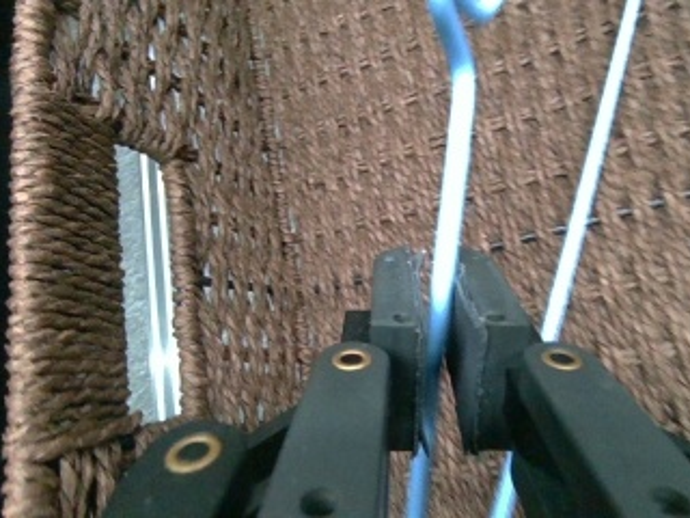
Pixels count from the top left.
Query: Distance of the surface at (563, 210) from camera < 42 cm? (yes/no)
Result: yes
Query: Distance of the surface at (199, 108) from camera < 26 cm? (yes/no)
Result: yes
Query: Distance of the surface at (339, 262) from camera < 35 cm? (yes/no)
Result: yes
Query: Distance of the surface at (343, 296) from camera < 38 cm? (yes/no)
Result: yes
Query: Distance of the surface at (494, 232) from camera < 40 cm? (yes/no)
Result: yes
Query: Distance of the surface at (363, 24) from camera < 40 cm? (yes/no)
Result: yes
